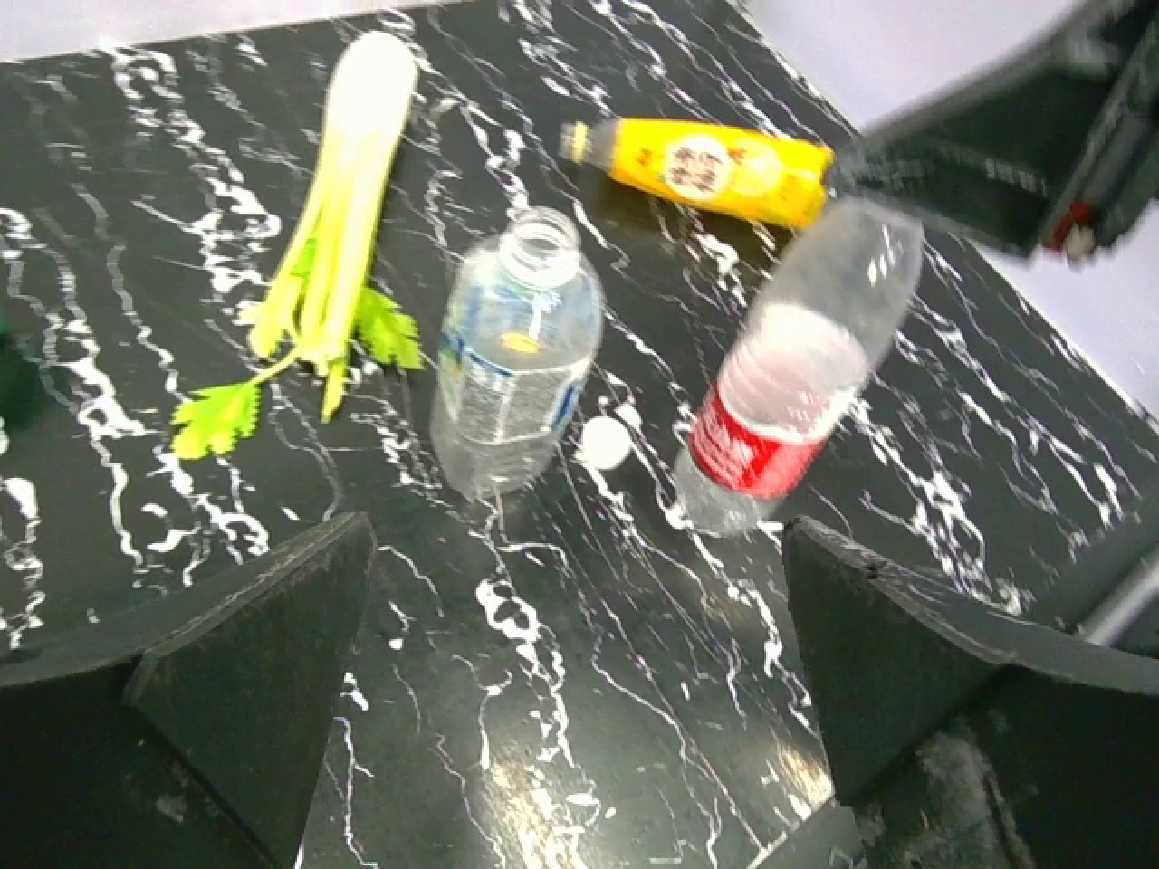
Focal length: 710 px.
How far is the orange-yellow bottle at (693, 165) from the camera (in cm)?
52.8
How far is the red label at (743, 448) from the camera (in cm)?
37.3
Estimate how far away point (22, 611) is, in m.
0.343
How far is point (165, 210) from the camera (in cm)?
47.3
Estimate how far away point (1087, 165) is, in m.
0.229
